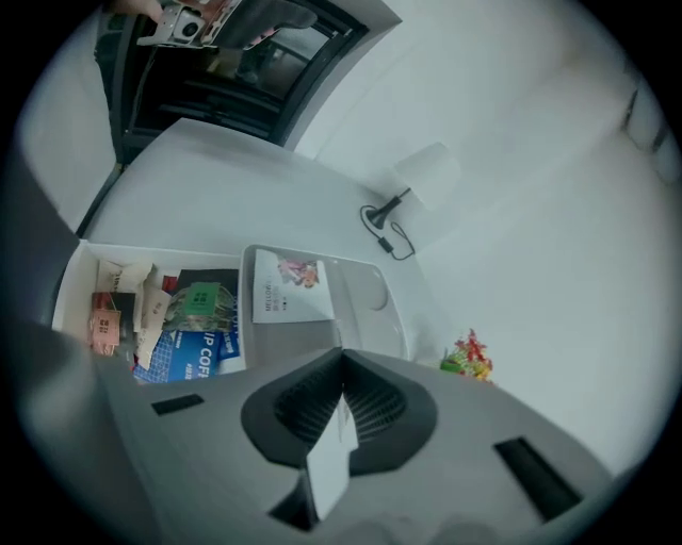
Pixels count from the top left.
In this image, the depth of the spot at pixel (404, 336) is roughly 0.269 metres.
Seen from the camera, the spot at pixel (325, 177) lies further off than the printed packet located at (290, 286) by about 0.387 metres.
The spot at pixel (297, 218) sits 0.374 metres from the camera.
The distance of the spot at pixel (221, 360) from the printed packet located at (290, 286) is about 0.118 metres.
The camera sees the spot at pixel (254, 337) at a depth of 0.136 metres.
